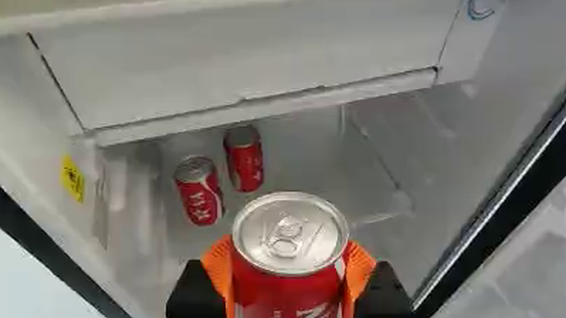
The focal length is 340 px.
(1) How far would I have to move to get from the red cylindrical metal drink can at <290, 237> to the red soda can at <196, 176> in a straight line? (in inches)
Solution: roughly 12.4 inches
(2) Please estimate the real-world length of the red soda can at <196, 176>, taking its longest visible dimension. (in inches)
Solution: roughly 4.1 inches
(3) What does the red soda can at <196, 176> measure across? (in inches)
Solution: roughly 2.0 inches
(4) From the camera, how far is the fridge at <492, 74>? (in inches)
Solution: roughly 13.5 inches
